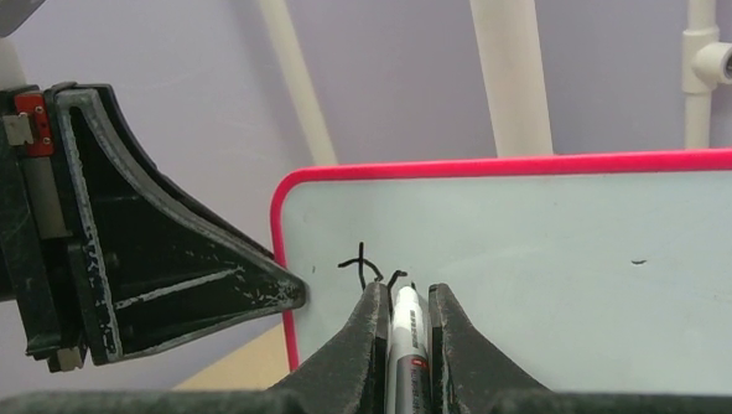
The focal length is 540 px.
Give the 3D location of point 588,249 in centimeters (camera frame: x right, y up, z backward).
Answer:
(7.5, -1.4, -17.4)

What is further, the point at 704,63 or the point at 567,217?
the point at 704,63

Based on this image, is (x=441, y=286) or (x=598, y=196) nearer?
(x=441, y=286)

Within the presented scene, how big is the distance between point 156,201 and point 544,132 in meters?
0.16

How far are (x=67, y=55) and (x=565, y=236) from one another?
0.49 m

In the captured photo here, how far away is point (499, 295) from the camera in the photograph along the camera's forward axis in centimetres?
19.5

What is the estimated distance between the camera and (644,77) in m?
0.62

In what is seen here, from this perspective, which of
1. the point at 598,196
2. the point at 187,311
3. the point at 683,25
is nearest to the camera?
the point at 598,196

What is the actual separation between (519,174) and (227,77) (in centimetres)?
45.0

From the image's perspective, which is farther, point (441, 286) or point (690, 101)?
point (690, 101)

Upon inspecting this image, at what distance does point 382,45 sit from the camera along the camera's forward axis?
0.65 metres

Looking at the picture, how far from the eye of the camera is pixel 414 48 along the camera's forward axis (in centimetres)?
66.6

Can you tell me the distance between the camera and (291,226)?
0.26 m

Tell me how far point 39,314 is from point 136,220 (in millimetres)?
45

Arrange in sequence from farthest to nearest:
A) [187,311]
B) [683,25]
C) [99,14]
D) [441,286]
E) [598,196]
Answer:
[683,25], [99,14], [187,311], [598,196], [441,286]

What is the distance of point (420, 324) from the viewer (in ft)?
0.43

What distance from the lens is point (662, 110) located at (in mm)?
617

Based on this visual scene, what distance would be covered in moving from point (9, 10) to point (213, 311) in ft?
0.41

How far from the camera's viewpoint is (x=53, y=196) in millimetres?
193

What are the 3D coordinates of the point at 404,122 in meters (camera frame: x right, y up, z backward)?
(0.050, 0.106, -0.684)

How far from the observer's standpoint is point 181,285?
8.73 inches

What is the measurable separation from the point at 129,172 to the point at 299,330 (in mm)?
106

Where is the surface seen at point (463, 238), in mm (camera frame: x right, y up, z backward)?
(37, -12, -202)
